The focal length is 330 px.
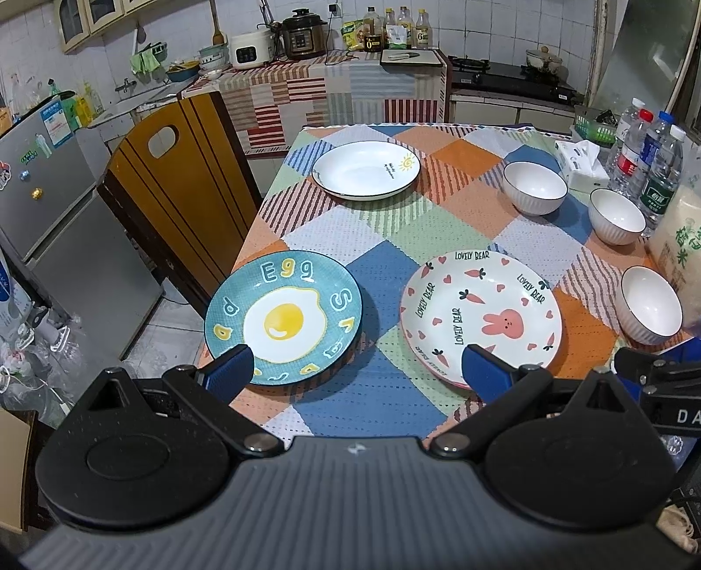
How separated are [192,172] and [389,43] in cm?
136.1

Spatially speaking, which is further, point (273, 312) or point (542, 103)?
point (542, 103)

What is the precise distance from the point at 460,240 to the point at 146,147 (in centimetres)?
60.1

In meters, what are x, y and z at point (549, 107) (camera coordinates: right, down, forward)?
(0.964, -0.804, 1.249)

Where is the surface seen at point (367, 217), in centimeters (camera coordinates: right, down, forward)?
(2.2, -8.7, 52.9)

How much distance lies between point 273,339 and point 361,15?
1.785 m

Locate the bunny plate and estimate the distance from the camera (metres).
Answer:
[480, 314], 0.379 metres

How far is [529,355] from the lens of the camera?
1.078 ft

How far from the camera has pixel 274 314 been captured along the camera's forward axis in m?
0.404

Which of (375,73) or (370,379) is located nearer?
(370,379)

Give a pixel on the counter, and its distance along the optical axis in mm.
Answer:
[386,408], 319 mm

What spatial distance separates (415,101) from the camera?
4.439 feet

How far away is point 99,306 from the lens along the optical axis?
3.481 ft

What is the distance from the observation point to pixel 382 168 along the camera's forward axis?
24.22 inches

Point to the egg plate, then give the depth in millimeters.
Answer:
[283, 316], 402 millimeters

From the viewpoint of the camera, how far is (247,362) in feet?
0.421

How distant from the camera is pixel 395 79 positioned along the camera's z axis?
128.3cm

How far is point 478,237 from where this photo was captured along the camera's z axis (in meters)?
0.476

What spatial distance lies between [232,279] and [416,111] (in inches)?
51.89

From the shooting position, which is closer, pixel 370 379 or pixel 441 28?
pixel 370 379
